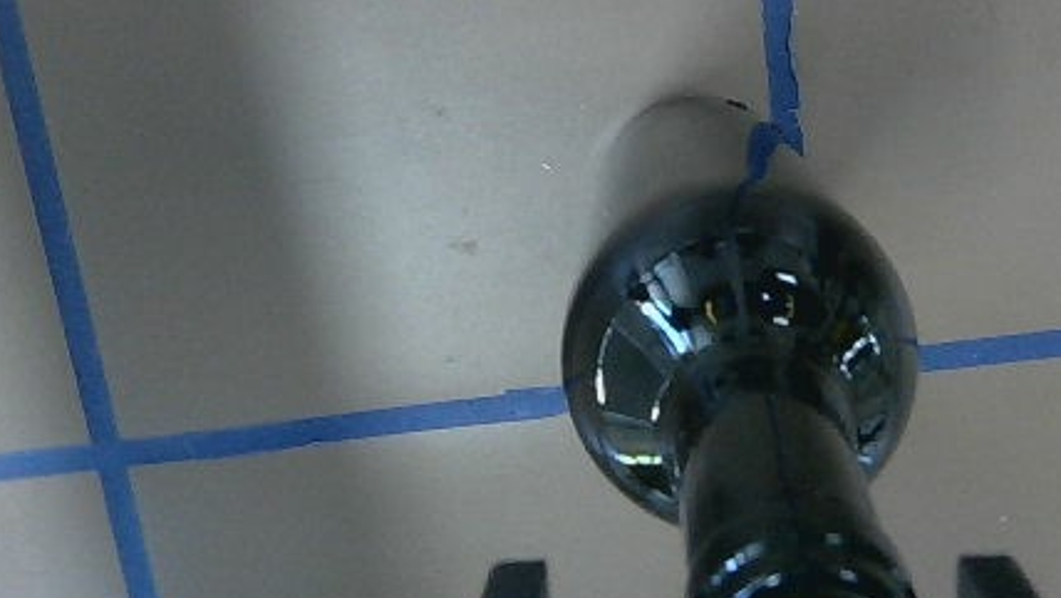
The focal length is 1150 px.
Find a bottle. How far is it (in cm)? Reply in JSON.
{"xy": [739, 358], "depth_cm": 20.2}
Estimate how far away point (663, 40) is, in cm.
36.4
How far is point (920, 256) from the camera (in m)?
0.38
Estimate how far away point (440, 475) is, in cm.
39.7
